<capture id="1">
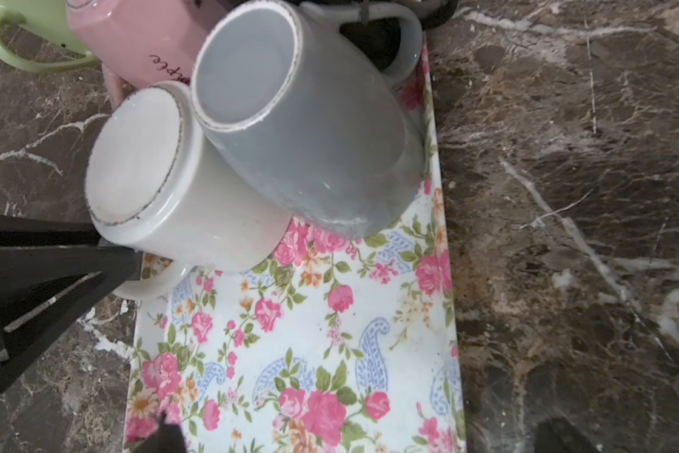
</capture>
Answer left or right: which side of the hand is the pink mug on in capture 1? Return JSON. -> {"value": "left"}
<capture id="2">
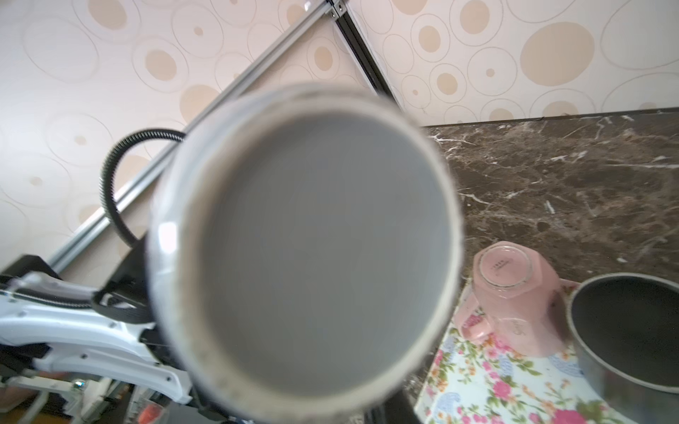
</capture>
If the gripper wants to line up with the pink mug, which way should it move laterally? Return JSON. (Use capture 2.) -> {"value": "right"}
